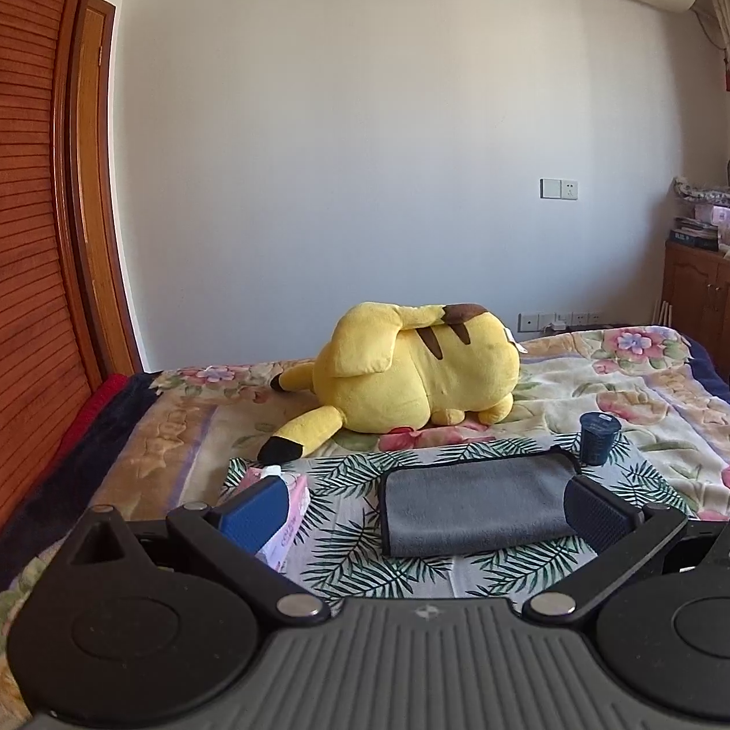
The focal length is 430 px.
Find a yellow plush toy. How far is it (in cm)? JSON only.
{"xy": [420, 376], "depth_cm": 72.8}
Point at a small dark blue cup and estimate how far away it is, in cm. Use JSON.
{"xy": [598, 439], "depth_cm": 58.6}
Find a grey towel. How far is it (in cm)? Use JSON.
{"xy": [475, 503], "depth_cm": 53.1}
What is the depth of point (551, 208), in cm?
157.0
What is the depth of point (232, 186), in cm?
139.1
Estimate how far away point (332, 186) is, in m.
1.450
